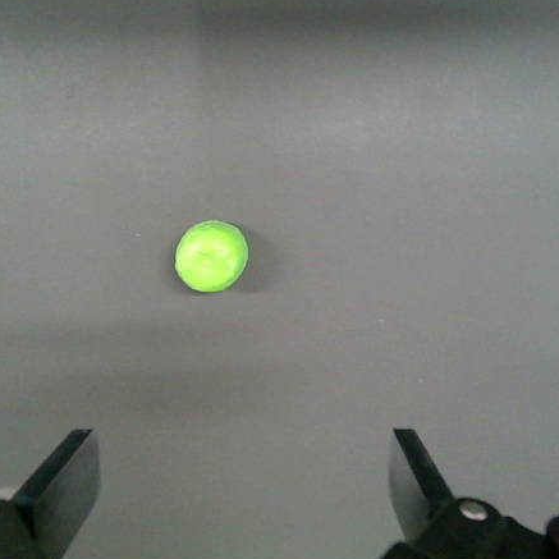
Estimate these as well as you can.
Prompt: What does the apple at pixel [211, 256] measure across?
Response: It's about 7.2cm across.

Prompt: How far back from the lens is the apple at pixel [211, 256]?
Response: It's roughly 49.3cm from the lens.

